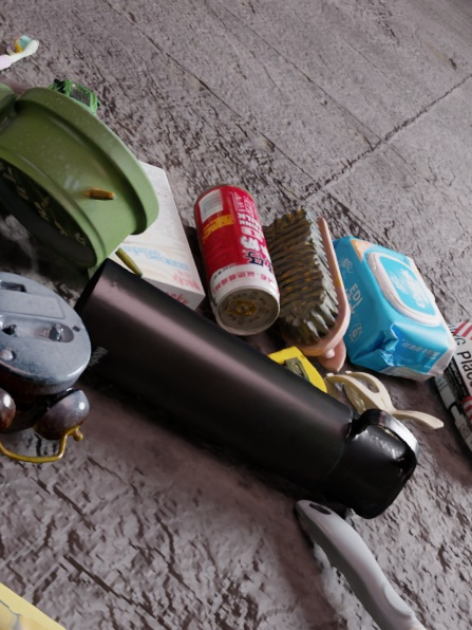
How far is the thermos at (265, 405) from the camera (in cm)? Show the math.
Opposite edges: (75, 302), (403, 488)
Real span across the view ≈ 24.5 cm
Apparent span = √((403 - 75)² + (488 - 302)²) = 377 px
Focal length ≈ 970 px
Distance = focal length · real span / apparent span = 970 · 24.5 / 377 = 63.0 cm
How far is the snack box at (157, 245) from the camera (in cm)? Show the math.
Opposite edges: (140, 161), (189, 307)
Real span across the view ≈ 11.8 cm
Apparent span = √((189 - 140)² + (307 - 161)²) = 154 px
Distance = focal length · real span / apparent span = 970 · 11.8 / 154 = 74.3 cm
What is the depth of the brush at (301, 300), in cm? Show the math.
Opposite edges: (302, 208), (327, 370)
Real span across the view ≈ 13.6 cm
Apparent span = √((327 - 302)² + (370 - 208)²) = 164 px
Distance = focal length · real span / apparent span = 970 · 13.6 / 164 = 80.4 cm
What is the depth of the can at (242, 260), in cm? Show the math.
Opposite edges: (217, 186), (254, 334)
Real span across the view ≈ 12.2 cm
Apparent span = √((254 - 217)² + (334 - 186)²) = 153 px
Distance = focal length · real span / apparent span = 970 · 12.2 / 153 = 77.3 cm
